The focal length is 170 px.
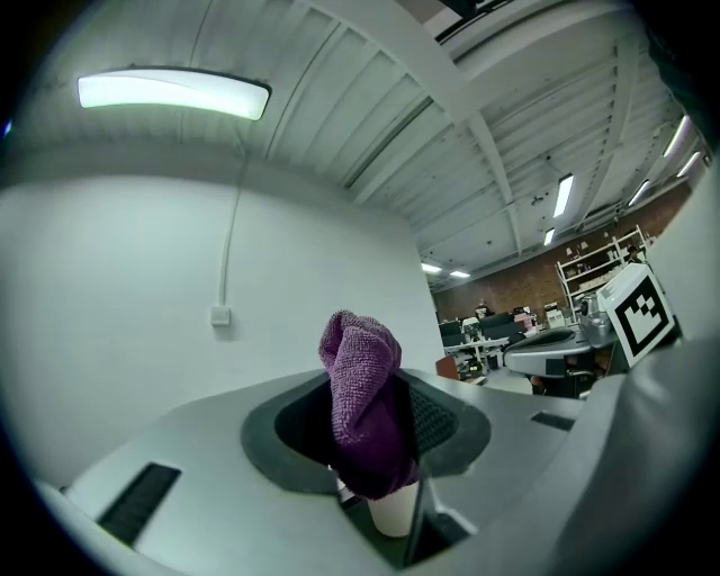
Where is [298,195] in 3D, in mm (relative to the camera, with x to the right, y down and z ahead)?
(-498, -706, 1179)

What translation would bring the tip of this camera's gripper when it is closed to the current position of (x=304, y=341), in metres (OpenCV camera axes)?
(-0.336, 0.255, 0.787)

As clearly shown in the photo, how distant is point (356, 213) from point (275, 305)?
1.145 metres

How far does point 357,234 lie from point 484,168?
1.694 m

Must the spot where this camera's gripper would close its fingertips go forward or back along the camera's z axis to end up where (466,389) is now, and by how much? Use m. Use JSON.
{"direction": "back", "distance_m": 0.045}

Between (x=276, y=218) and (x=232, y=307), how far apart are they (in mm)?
625

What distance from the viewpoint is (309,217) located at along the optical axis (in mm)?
1186

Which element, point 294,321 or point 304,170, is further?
point 304,170

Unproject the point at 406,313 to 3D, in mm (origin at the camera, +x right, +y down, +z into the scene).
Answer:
(407, 253, 1557)

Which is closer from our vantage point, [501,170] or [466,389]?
[466,389]

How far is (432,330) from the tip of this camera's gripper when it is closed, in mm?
1867

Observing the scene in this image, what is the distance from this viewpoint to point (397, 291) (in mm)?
1574

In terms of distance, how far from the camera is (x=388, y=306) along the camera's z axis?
1.426 meters

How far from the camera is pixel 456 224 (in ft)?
8.467

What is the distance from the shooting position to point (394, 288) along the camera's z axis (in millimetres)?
1553

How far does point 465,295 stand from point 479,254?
4.989ft

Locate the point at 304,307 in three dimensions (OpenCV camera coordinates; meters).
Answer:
(-0.343, 0.125, 0.958)

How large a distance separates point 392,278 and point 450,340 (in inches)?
110.41

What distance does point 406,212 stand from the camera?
2.163 metres

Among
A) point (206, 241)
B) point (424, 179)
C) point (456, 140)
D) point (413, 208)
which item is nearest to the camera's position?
point (206, 241)

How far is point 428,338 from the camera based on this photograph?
1.660 meters

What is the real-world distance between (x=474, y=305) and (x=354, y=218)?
16.215 feet

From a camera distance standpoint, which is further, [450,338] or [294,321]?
[450,338]

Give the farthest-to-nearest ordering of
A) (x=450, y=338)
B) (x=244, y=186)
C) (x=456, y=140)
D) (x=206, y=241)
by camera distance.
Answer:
(x=450, y=338) → (x=456, y=140) → (x=244, y=186) → (x=206, y=241)

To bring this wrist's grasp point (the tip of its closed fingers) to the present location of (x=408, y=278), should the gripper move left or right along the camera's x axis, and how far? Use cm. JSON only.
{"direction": "right", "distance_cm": 47.8}

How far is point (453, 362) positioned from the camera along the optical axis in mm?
1767

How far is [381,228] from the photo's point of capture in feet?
5.753
